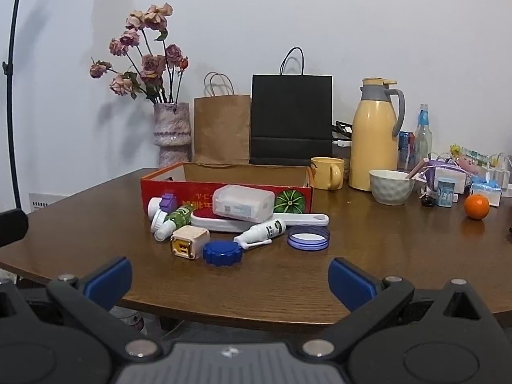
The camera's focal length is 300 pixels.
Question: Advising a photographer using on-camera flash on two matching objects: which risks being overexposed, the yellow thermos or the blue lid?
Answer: the blue lid

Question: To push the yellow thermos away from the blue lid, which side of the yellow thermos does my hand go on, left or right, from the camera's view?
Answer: left

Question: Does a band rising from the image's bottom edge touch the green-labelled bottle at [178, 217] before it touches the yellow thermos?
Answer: yes

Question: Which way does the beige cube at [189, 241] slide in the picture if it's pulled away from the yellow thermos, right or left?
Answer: left

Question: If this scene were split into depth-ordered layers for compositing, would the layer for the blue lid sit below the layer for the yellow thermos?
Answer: no

